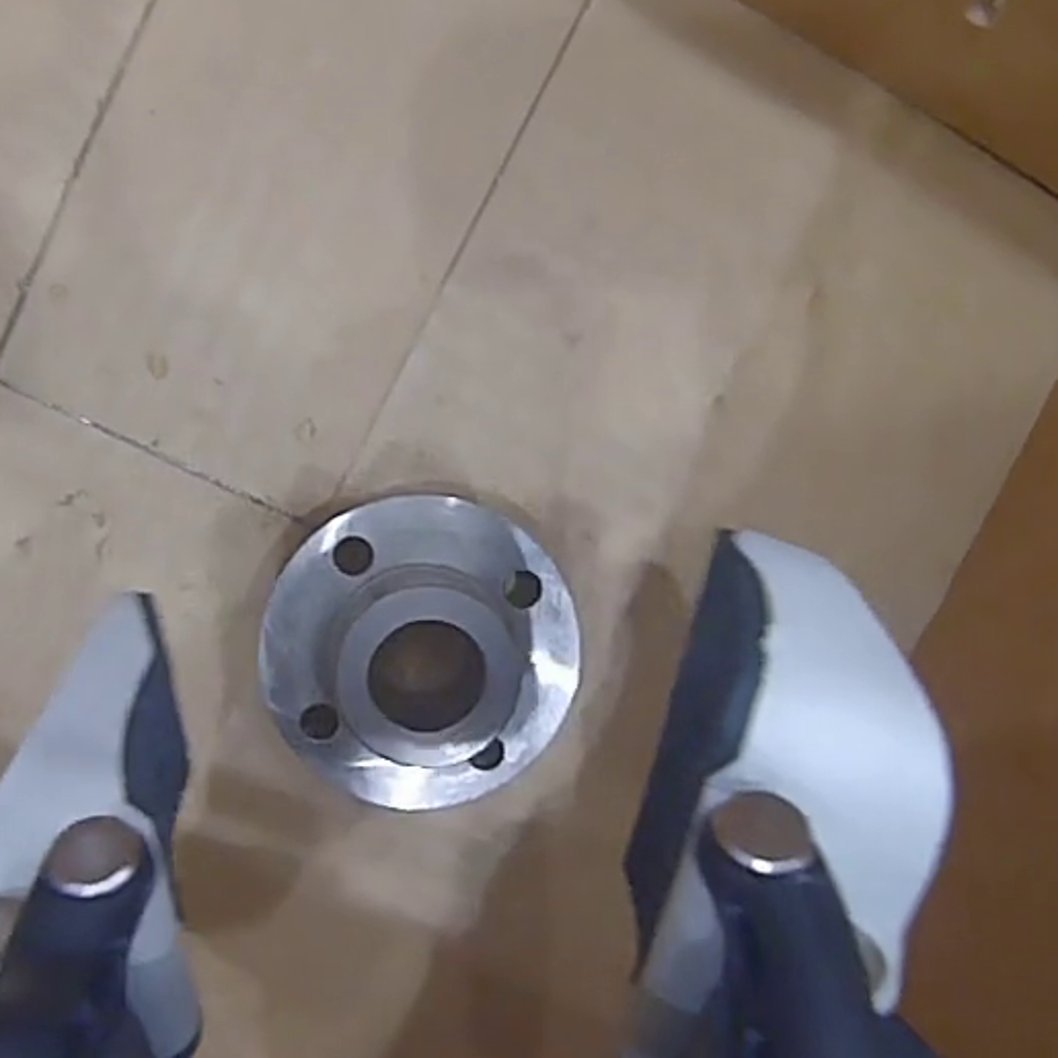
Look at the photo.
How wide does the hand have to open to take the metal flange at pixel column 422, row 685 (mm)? about 55 mm
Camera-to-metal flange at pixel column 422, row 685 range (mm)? about 174 mm
